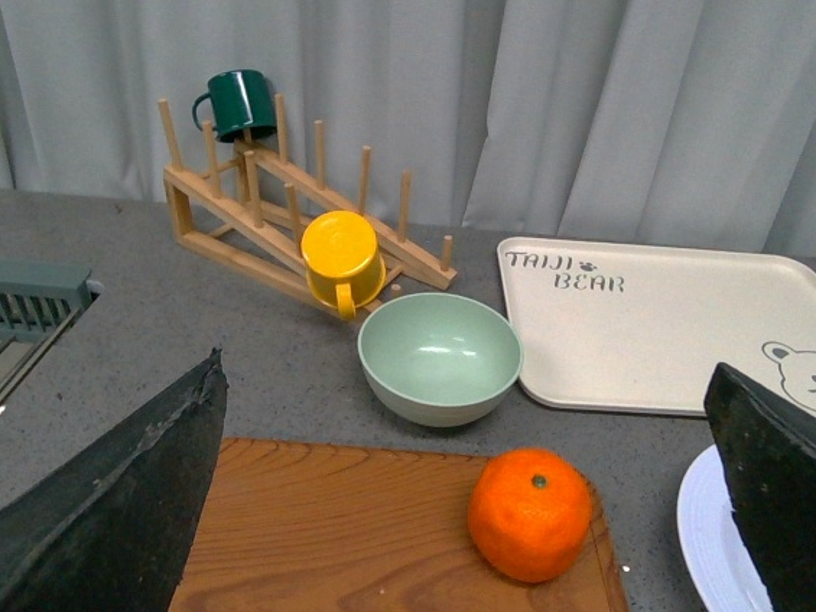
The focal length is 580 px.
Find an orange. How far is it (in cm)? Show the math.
Location: (529, 514)
Edges: (503, 572), (556, 454)
Apparent size = sqrt((556 - 503)^2 + (572 - 454)^2) = 129 px
Actual size ≈ 7.6 cm
Distance from the camera = focal length * actual size / apparent size = 580 * 7.6 / 129 = 34.2 cm
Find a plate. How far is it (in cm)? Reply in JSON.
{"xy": [718, 560], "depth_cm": 36.2}
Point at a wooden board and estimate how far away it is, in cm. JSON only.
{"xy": [314, 526], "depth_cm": 38.1}
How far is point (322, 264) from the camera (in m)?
0.50
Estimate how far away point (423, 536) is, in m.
0.38
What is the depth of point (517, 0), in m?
0.59
